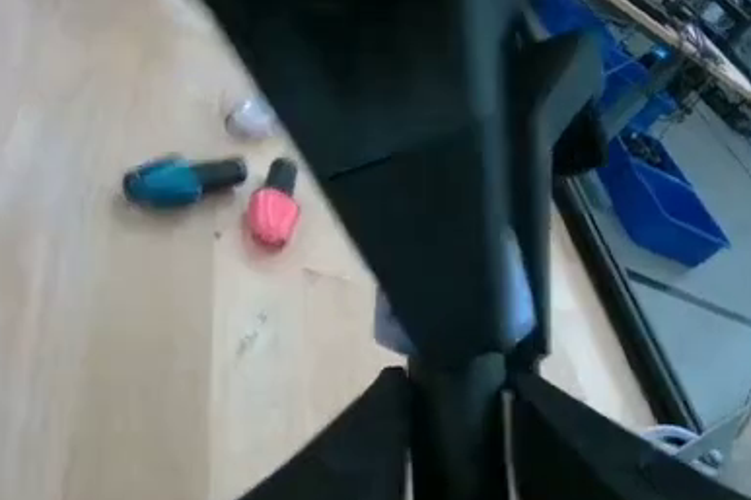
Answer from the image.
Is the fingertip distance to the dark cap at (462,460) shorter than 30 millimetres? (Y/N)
Y

